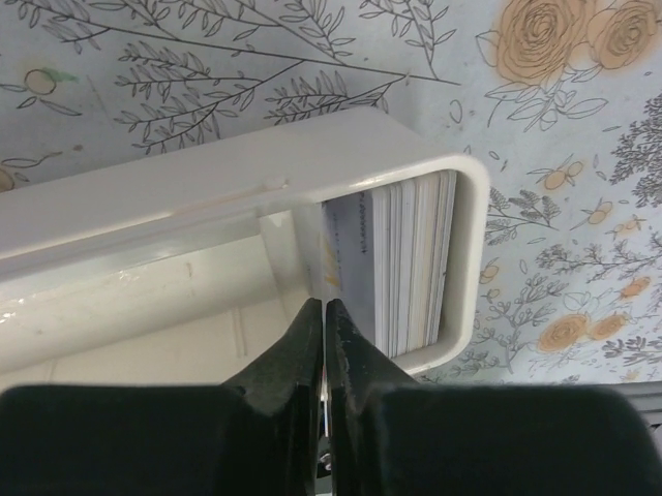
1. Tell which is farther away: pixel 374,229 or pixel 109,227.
pixel 374,229
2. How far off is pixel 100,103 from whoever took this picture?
roughly 14.8 cm
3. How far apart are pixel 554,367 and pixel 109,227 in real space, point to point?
roughly 33.9 cm
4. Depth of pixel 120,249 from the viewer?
roughly 11.4 cm
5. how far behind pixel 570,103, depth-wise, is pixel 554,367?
roughly 14.8 cm
